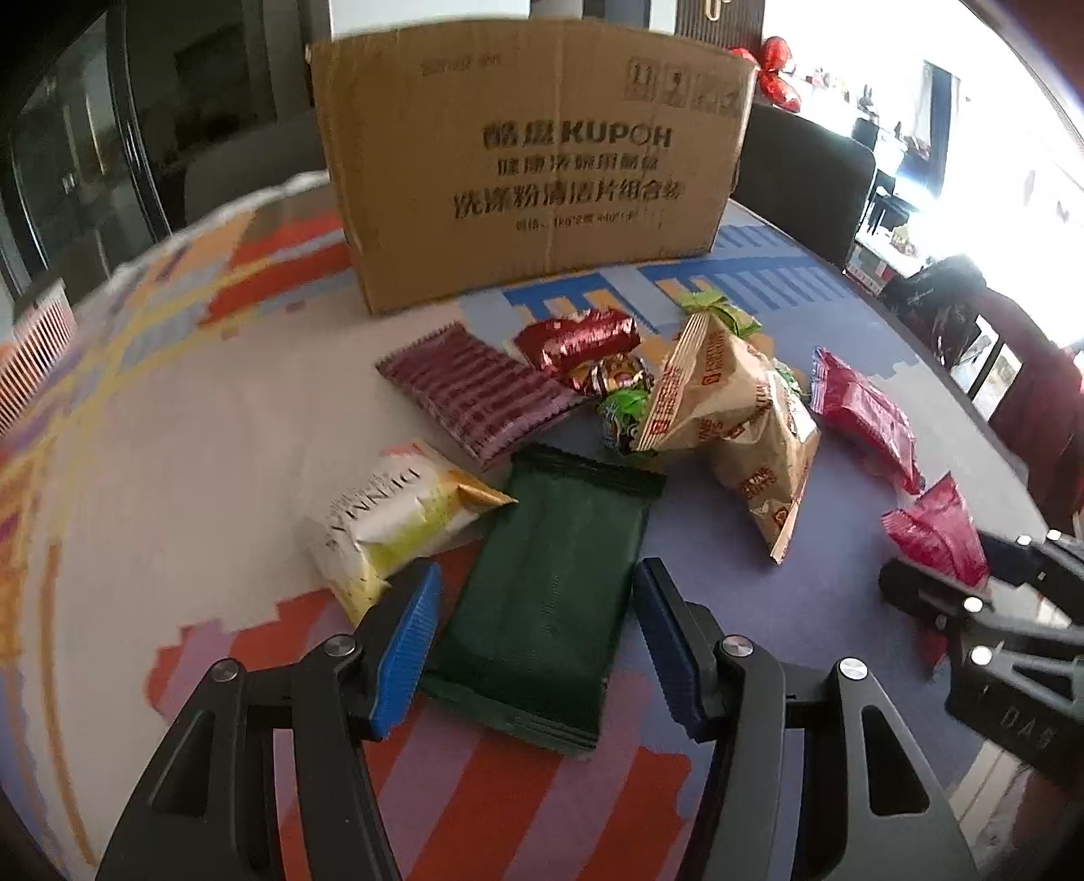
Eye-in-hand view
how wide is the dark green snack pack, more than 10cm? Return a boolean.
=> false
